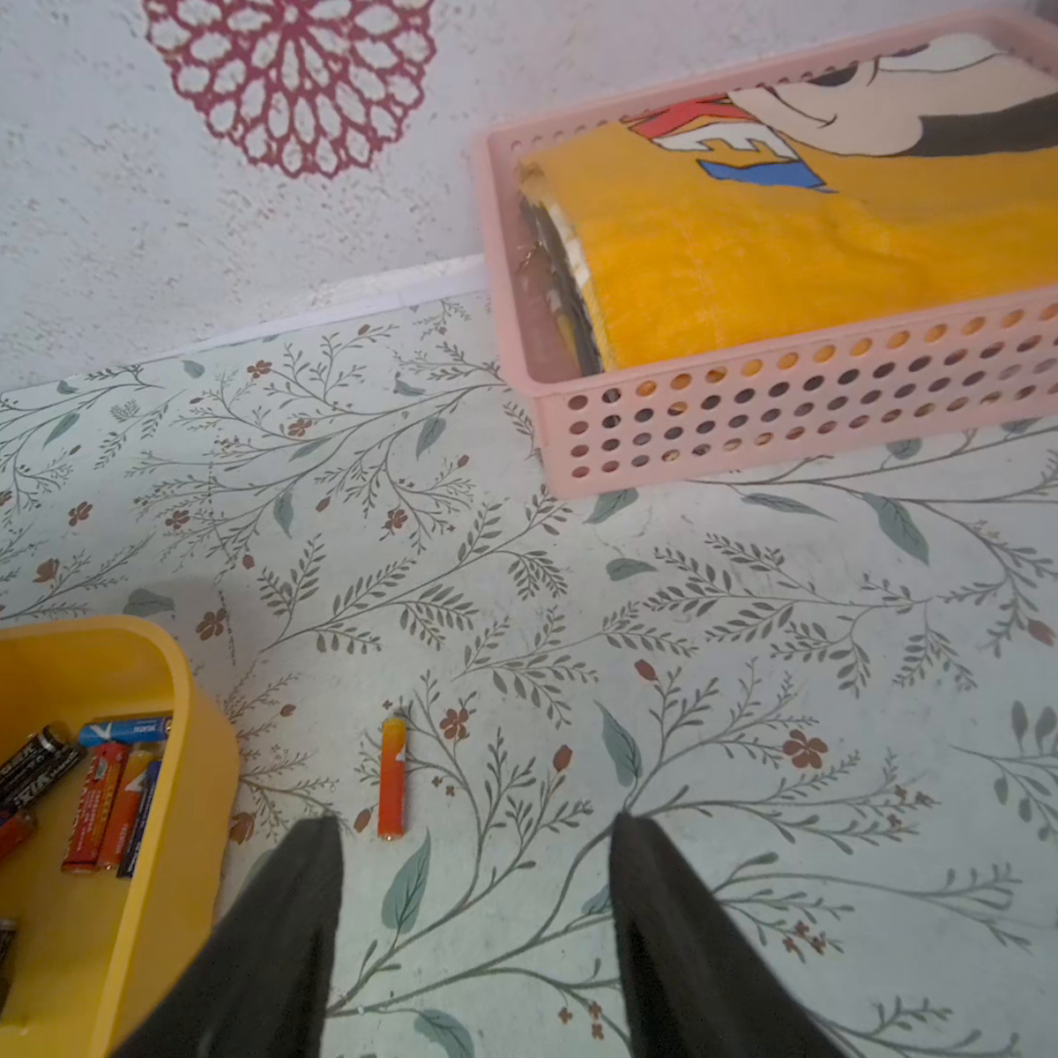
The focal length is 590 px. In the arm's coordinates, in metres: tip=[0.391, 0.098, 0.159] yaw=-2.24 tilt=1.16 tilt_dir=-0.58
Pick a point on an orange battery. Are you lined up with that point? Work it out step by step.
Orange battery: at (395, 729)
Going straight down, the gripper lands at: (559, 957)
Offset right in the image ≈ -0.063 m
Offset up in the image ≈ 0.074 m
Image right, in the arm's axes = (cos(yaw), sin(yaw)) = (cos(-2.24), sin(-2.24)) = (-0.620, -0.784)
Image up, in the arm's axes = (-sin(yaw), cos(yaw)) = (0.784, -0.620)
Move = offset right · image right + offset up · image up = -0.063 · (-0.620, -0.784) + 0.074 · (0.784, -0.620) = (0.097, 0.004) m
Target = tip + move = (0.391, 0.098) + (0.097, 0.004) = (0.488, 0.102) m
Distance to move = √(0.097² + 0.004²) = 0.097 m
Lined up (within 0.02 m)? 0.097 ≥ 0.02, so no
